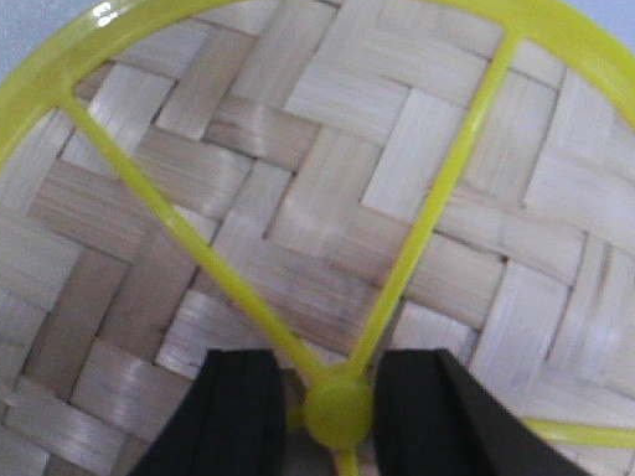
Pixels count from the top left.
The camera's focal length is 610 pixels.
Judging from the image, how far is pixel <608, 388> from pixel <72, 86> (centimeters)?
14.6 centimetres
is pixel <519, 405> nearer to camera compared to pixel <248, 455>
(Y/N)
N
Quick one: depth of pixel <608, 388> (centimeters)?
14.2 centimetres
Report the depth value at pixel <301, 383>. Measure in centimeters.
13.0 centimetres
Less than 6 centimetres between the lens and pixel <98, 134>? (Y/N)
N
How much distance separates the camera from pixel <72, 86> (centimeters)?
15.0 centimetres
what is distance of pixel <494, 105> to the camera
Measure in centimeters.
14.7 centimetres
